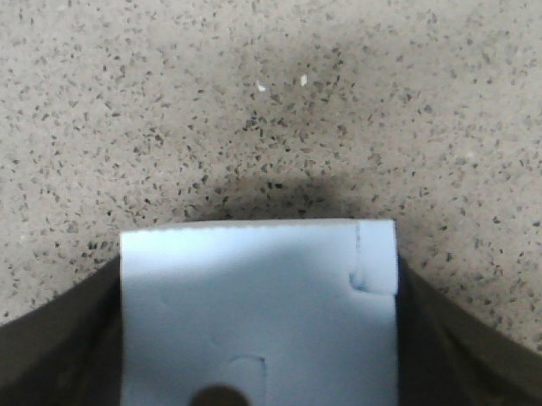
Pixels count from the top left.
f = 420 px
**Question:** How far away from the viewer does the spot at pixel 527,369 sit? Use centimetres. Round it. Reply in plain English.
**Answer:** The range from the camera to the spot at pixel 527,369 is 7 cm.

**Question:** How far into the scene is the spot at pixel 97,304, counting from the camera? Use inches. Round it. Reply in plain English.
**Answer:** The spot at pixel 97,304 has a depth from the camera of 3 in.

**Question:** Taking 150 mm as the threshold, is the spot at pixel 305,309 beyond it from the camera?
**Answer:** No

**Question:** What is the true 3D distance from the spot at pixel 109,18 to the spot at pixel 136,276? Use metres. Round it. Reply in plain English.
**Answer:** The distance of the spot at pixel 109,18 from the spot at pixel 136,276 is about 0.11 m.

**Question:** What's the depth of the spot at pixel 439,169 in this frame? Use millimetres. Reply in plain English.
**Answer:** The distance between the lens and the spot at pixel 439,169 is 150 mm.

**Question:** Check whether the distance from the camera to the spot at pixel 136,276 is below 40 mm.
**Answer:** No

